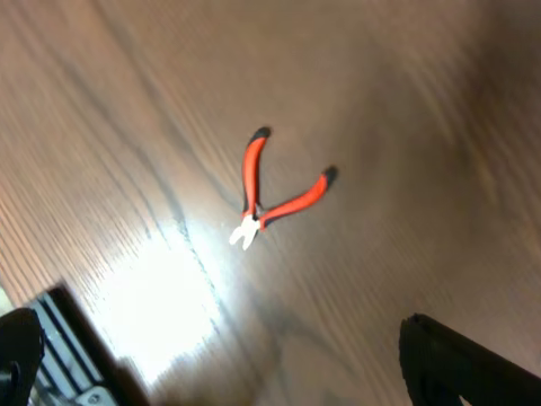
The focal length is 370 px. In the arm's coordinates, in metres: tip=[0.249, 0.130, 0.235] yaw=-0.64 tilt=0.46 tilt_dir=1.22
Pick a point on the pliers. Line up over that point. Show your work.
Pliers: pixel (258, 218)
Where the gripper would land: (257, 234)
Error right in the image: about 0.001 m
Error up in the image: about 0.016 m
Image right, in the arm's axes = (cos(yaw), sin(yaw)) = (cos(-0.64), sin(-0.64)) = (0.802, -0.597)
Image up, in the arm's axes = (-sin(yaw), cos(yaw)) = (0.597, 0.802)
Move = error right * image right + error up * image up = 0.001 * (0.802, -0.597) + 0.016 * (0.597, 0.802) = (0.010, 0.012) m
New position = tip + move = (0.249, 0.130) + (0.010, 0.012) = (0.259, 0.142) m
Length of the move = sqrt(0.010^2 + 0.012^2) = 0.016 m
Already lined up (within 0.02 m)? 0.016 < 0.02, so yes
